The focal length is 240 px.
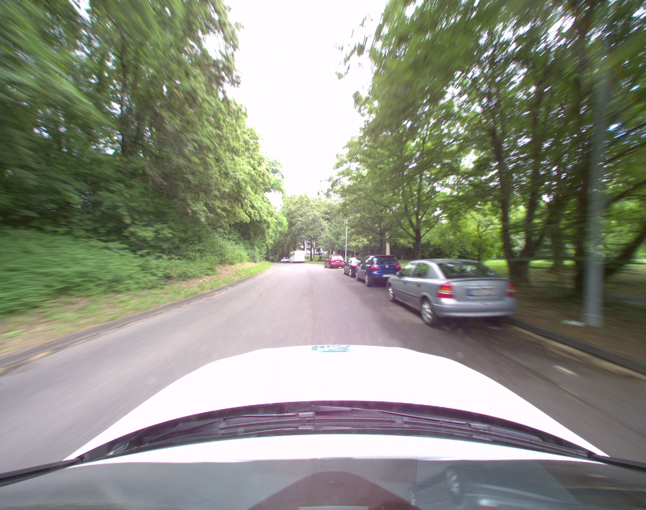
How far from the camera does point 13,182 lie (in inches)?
274

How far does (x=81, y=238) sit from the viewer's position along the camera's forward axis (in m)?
8.80

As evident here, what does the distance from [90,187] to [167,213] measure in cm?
265

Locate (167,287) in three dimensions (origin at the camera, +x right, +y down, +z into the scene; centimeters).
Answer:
(-580, 123, 876)

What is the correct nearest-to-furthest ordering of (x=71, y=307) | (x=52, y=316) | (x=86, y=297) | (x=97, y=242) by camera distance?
(x=52, y=316), (x=71, y=307), (x=86, y=297), (x=97, y=242)

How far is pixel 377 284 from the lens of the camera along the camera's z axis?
12252mm

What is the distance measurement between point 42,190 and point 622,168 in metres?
17.9

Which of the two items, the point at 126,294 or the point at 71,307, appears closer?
the point at 71,307

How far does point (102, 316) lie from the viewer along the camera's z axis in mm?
5249

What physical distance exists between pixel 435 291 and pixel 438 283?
0.16 m

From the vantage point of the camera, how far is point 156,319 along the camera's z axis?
5.80m

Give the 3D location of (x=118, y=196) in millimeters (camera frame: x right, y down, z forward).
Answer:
(-8257, -2219, 9535)

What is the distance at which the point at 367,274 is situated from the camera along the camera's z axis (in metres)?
11.6

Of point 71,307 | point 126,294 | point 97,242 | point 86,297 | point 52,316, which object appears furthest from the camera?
point 97,242

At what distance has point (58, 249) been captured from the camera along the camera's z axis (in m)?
7.12

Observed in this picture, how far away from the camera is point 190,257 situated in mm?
13170

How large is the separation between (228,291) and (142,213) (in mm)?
4793

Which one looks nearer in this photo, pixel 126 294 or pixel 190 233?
pixel 126 294

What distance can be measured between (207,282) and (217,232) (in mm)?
12554

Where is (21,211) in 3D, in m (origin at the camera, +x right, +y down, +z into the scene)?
(-10.08, -1.38, 7.97)

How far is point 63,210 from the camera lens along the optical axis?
935 centimetres

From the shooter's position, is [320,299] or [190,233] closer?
[320,299]

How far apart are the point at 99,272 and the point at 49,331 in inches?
108
